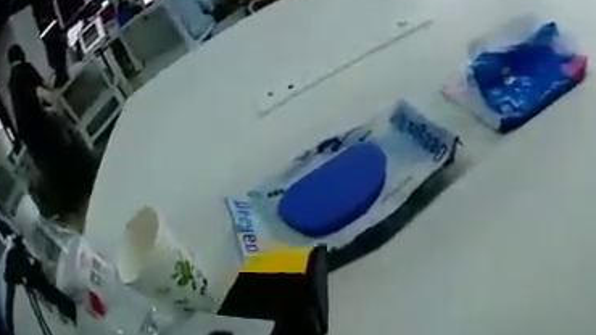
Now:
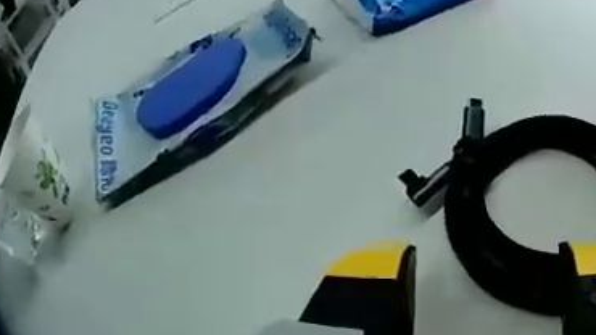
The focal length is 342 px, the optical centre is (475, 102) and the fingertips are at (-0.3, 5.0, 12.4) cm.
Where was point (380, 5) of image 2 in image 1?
[502, 105]
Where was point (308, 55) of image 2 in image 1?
[453, 158]
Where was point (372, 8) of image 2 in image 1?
[497, 109]
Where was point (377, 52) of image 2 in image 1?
[510, 148]
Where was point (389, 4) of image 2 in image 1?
[508, 102]
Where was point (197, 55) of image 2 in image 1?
[331, 158]
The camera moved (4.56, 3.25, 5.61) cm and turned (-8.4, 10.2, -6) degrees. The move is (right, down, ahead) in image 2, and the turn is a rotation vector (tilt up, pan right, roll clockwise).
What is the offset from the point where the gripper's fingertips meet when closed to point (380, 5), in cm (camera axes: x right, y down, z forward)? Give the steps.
Same point in image 1: (502, 105)
Lens distortion: too large to triangulate
Estimated depth ≈ 25.4 cm
Right of the camera ≈ -7.5 cm
Down from the camera ≈ -7.6 cm
Offset = (right, down, depth) − fingertips = (-7.5, -7.6, 25.4) − (-0.3, 5.0, 12.4) = (-7.2, -12.6, 13.0) cm
Between the fingers? no
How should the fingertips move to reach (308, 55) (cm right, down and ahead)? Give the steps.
Same point in image 1: (453, 158)
Lens distortion: too large to triangulate
Estimated depth ≈ 20.8 cm
Right of the camera ≈ -11.2 cm
Down from the camera ≈ -3.2 cm
Offset = (right, down, depth) − fingertips = (-11.2, -3.2, 20.8) − (-0.3, 5.0, 12.4) = (-10.9, -8.2, 8.4) cm
Between the fingers? no
